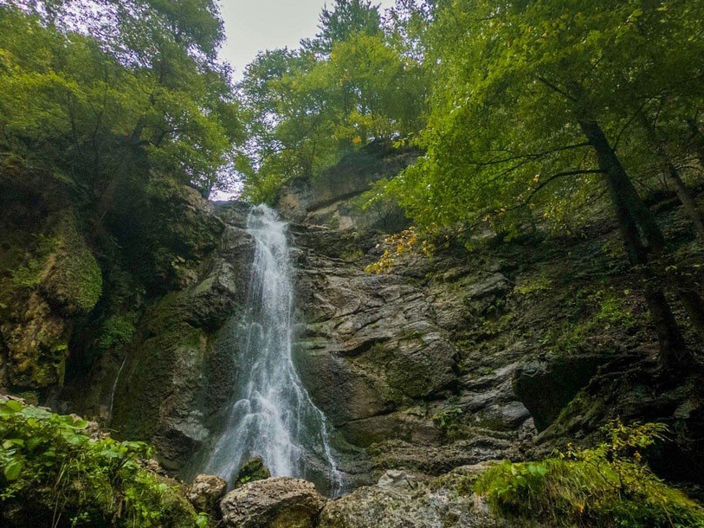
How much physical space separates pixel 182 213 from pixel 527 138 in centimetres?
1399

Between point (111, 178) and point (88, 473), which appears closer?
point (88, 473)

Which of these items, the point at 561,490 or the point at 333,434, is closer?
the point at 561,490

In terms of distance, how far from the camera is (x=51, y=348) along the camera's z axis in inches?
429

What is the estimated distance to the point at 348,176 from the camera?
64.4 ft

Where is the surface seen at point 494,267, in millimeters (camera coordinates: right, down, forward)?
(4306, 213, 10891)

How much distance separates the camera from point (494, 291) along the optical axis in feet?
33.3

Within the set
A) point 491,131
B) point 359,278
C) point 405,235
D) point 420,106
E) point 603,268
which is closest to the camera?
point 491,131

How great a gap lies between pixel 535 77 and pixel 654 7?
1919 mm

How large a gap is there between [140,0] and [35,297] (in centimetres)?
1229

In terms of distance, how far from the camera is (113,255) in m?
15.3

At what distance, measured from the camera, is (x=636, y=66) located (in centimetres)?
535

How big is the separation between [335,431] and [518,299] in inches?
231

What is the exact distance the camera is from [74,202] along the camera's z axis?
13879 millimetres

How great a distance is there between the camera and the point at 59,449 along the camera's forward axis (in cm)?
328

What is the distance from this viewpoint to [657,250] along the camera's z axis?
543 centimetres

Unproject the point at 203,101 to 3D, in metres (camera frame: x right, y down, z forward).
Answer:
(-5.60, -6.05, 15.73)

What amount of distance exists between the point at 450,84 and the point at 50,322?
12198 millimetres

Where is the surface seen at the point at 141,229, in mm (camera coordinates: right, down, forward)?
(-8303, -1168, 15878)

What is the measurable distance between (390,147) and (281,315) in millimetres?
10655

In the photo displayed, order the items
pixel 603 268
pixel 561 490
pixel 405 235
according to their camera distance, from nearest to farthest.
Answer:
pixel 561 490 → pixel 603 268 → pixel 405 235

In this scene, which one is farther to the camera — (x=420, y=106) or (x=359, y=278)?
(x=420, y=106)

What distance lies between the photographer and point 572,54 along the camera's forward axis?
211 inches
